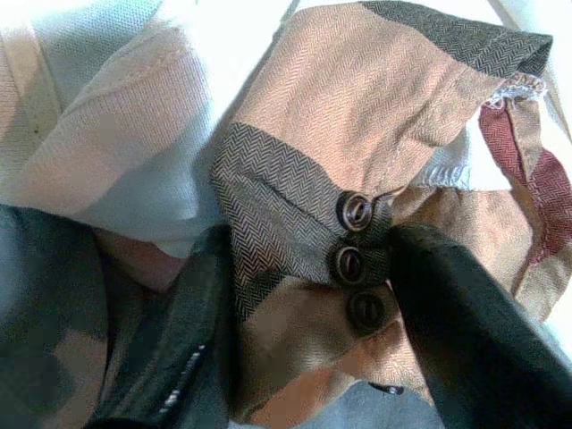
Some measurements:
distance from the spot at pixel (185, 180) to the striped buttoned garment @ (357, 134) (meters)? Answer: 0.044 m
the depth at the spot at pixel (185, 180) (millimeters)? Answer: 86 mm
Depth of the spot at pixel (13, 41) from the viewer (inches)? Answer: 3.5 in
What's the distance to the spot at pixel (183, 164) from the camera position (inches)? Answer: 3.3 in
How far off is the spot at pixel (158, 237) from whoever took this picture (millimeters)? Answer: 98 mm
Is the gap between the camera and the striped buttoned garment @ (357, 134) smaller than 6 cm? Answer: no
